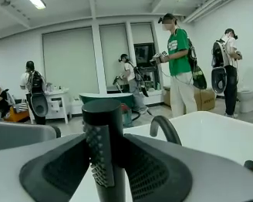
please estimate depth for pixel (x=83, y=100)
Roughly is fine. About 99 inches from the camera.
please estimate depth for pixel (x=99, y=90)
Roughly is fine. About 128 inches from the camera.
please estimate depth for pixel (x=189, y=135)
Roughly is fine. About 39 inches from the camera.
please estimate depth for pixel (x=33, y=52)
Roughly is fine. About 102 inches from the camera.
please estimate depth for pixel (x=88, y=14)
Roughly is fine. About 98 inches from the camera.
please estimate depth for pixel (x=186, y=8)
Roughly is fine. About 116 inches from the camera.
